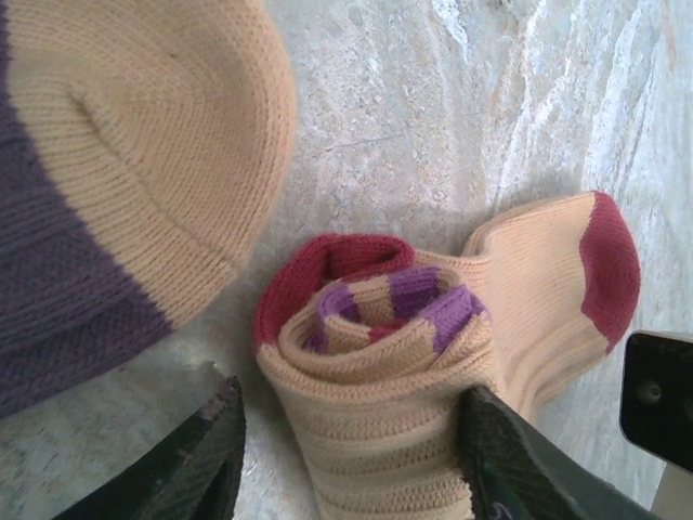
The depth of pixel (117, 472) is 0.083 m.
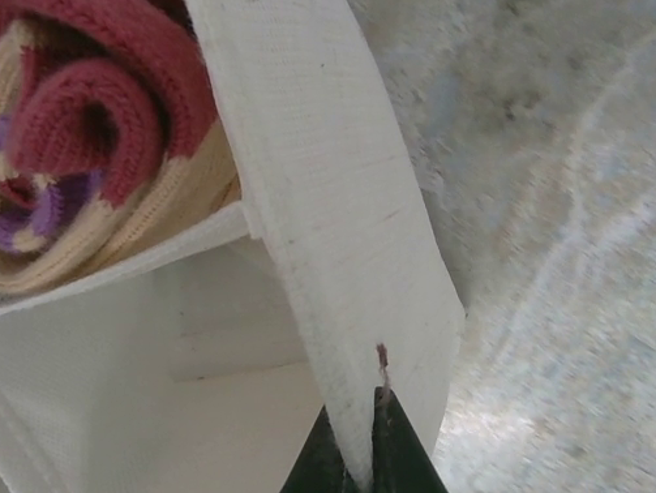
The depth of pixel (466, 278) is 0.170 m.
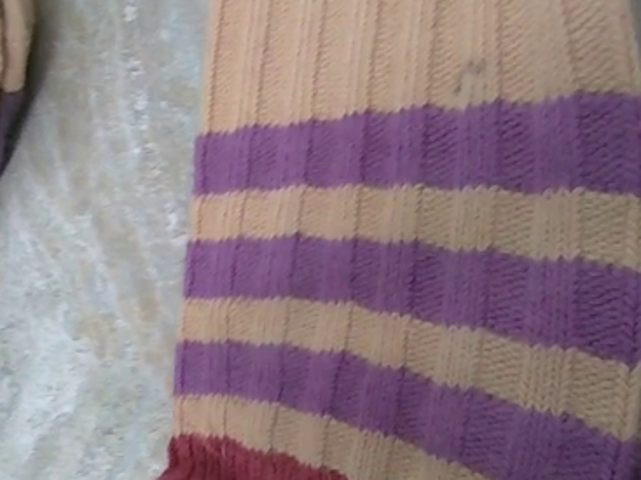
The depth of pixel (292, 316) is 0.127 m.
